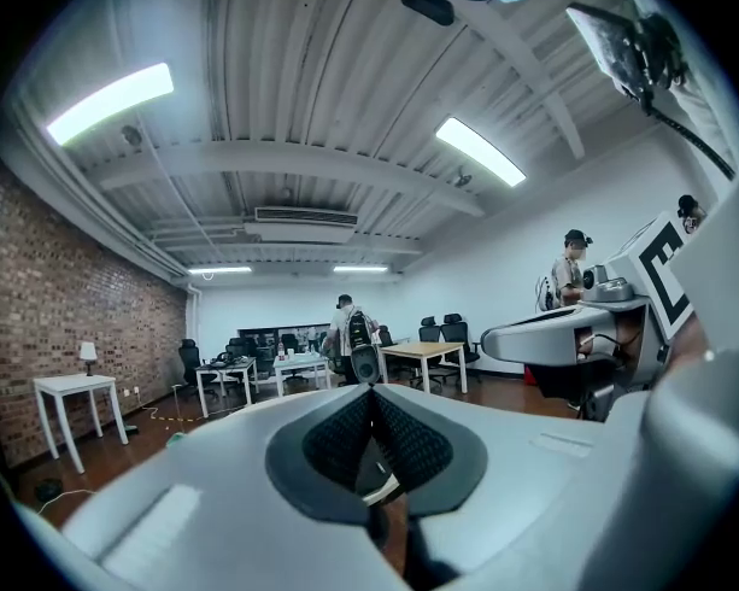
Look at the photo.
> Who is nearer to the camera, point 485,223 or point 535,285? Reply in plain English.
Looks like point 535,285.
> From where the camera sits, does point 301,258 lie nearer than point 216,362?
no
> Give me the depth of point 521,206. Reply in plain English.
I'd estimate 2.09 metres.
